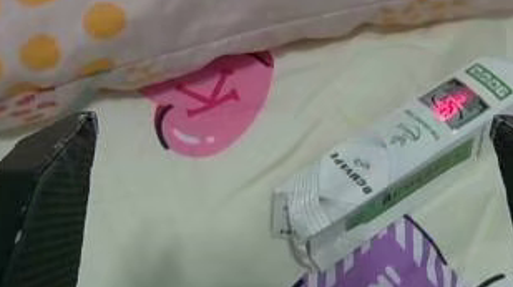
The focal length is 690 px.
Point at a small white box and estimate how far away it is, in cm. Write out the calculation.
Position in the image: (414, 163)
Edge pixels: (389, 113), (437, 176)
Apparent size = sqrt((437 - 389)**2 + (176 - 113)**2) = 79 px
True size ~ 3.7 cm
Distance from the camera = focal length * true size / apparent size = 690 * 3.7 / 79 = 32.3 cm
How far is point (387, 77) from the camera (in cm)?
35.5
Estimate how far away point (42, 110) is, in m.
0.300
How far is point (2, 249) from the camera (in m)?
0.075
